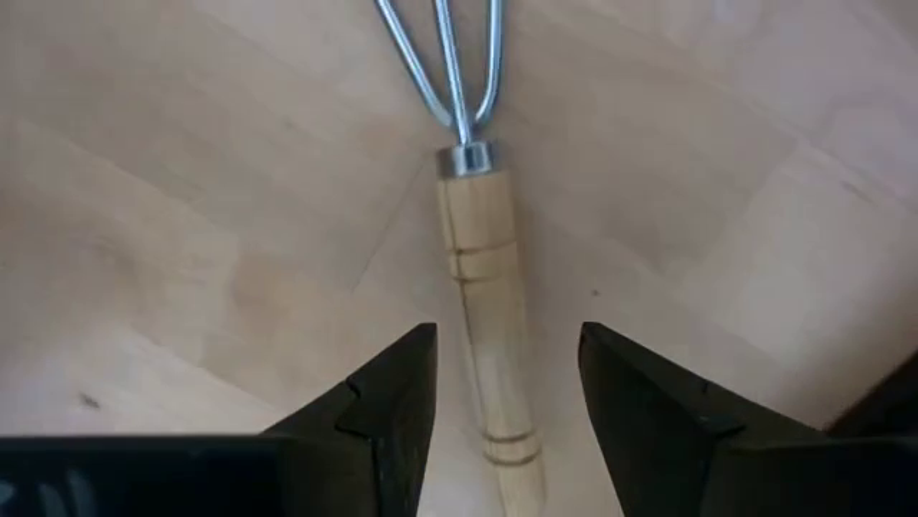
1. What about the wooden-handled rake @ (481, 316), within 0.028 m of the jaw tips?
yes
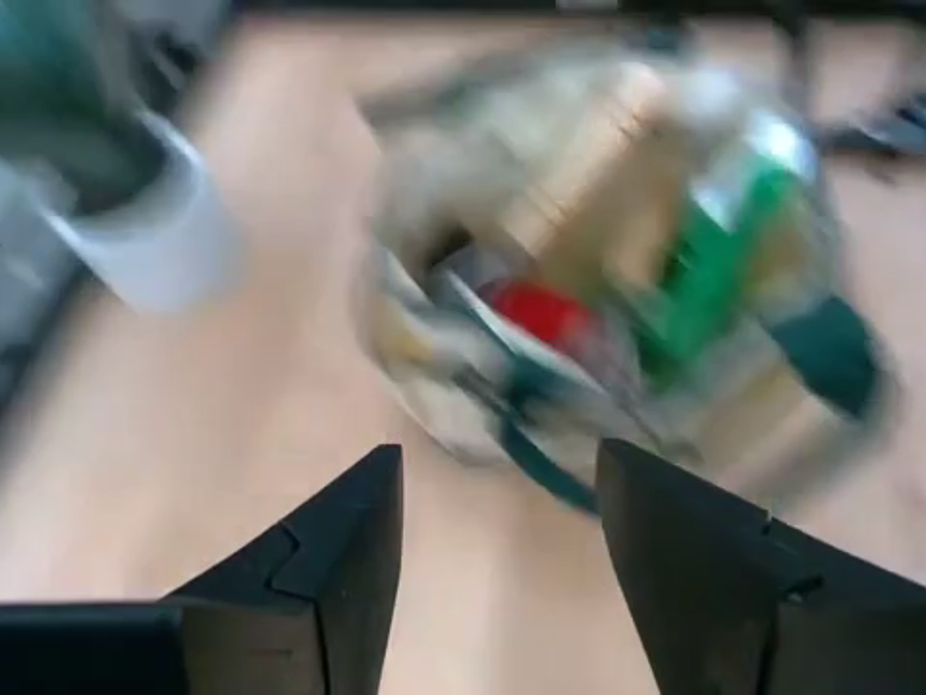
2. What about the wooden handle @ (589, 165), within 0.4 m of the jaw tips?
yes
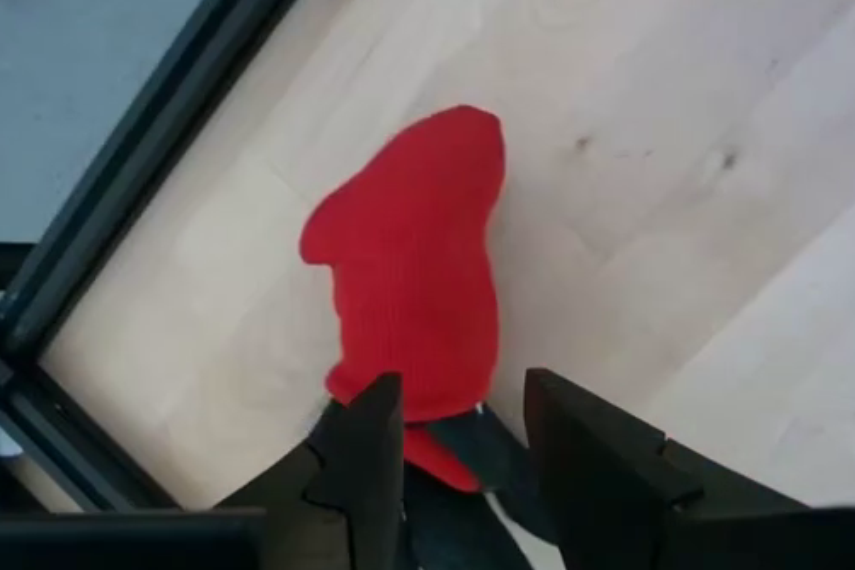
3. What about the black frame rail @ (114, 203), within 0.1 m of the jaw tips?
no
